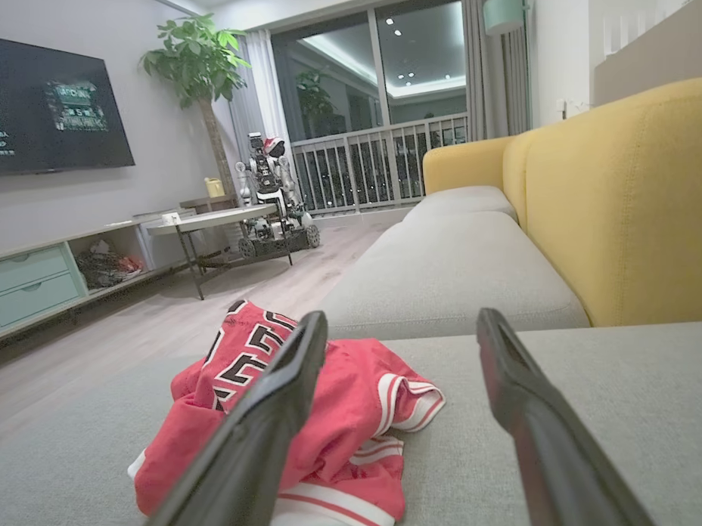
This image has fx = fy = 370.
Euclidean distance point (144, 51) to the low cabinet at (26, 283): 2.2 meters
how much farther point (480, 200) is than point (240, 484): 2.0 meters
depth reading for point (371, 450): 0.3 meters
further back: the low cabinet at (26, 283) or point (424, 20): Point (424, 20)
